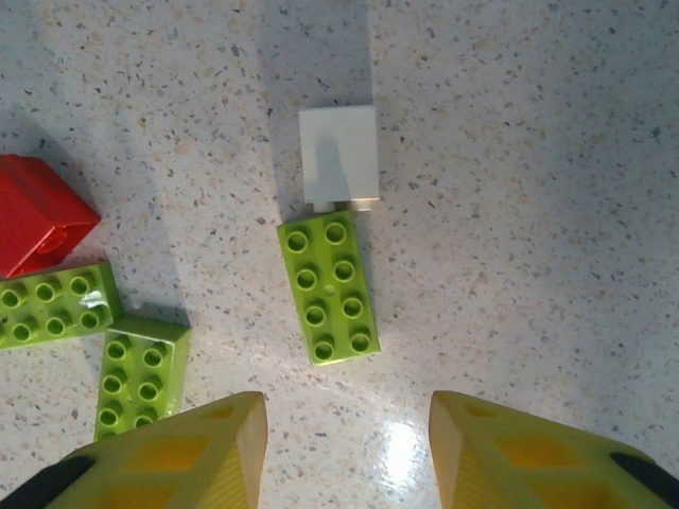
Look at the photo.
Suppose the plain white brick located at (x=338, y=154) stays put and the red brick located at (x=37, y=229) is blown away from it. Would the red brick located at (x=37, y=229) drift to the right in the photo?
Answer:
No.
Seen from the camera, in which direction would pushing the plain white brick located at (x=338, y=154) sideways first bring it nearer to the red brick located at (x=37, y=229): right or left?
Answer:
Left.
